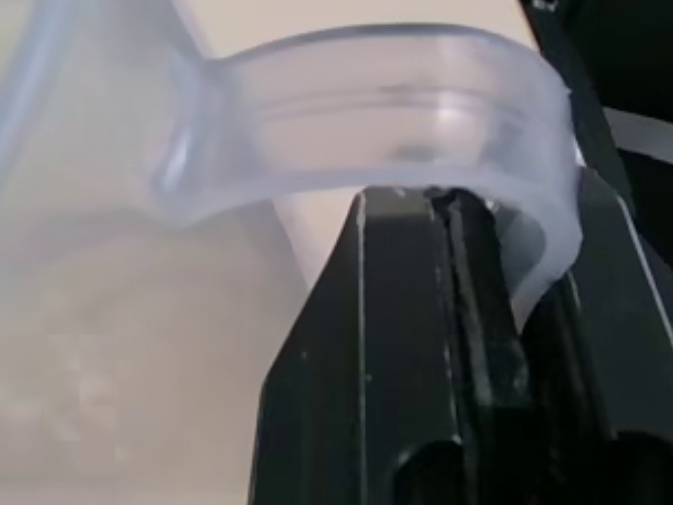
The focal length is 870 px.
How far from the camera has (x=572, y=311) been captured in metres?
0.065

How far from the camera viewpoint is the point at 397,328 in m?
0.064

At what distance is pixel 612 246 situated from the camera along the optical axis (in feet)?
0.225

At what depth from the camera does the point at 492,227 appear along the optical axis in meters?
0.073

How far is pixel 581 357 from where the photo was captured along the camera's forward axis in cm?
6.2

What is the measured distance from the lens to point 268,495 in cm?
6.3

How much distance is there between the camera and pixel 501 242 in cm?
7.2

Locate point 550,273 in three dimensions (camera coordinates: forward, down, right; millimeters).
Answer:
(68, 2, 17)

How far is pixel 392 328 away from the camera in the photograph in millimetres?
64

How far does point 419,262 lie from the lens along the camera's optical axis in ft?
0.223
